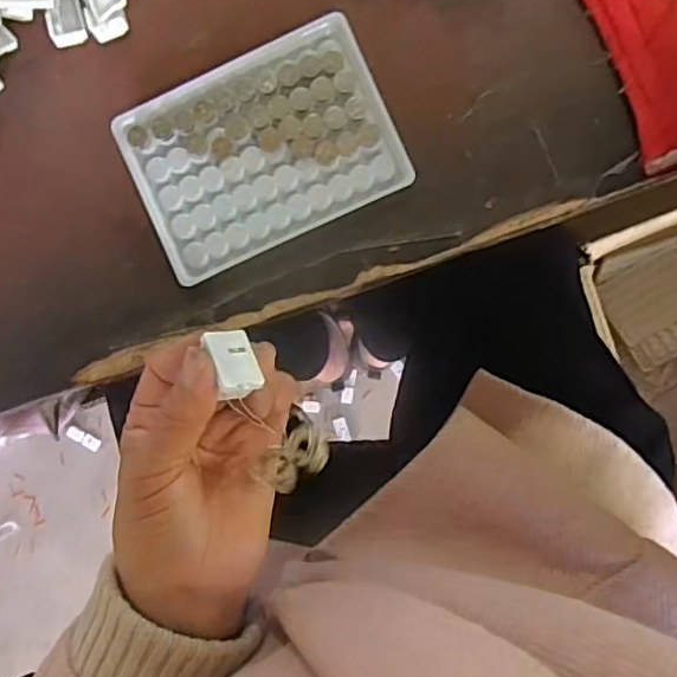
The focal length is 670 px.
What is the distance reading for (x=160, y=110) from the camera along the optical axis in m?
0.344

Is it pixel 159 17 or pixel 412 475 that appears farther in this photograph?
pixel 412 475

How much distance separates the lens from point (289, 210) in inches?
13.59

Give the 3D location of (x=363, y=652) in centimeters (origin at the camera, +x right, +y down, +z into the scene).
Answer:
(0.9, 11.3, 23.5)

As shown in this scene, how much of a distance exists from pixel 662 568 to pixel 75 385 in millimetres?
346

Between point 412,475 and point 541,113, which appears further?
point 412,475

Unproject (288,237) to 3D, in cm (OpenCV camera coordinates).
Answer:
(-2.6, -5.2, 34.6)

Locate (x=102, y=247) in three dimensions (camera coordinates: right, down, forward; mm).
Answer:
(-125, -48, 350)

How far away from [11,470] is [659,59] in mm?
1049

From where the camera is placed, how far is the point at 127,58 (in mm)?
348

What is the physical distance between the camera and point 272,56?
345 mm

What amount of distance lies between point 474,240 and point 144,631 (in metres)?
0.241

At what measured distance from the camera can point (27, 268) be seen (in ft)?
1.153

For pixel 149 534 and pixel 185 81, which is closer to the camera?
pixel 149 534

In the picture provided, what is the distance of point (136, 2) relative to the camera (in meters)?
0.351

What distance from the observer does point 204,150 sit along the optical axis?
0.345 metres

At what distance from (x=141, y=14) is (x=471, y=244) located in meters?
0.208

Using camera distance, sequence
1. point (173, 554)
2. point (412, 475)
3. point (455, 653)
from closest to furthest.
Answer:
point (455, 653) < point (173, 554) < point (412, 475)

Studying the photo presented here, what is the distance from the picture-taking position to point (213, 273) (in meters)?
0.346

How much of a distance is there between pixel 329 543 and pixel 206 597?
0.133 metres

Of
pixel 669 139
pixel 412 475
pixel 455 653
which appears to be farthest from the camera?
pixel 412 475

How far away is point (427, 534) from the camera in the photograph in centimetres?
38.4

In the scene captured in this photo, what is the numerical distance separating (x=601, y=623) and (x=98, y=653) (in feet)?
0.681
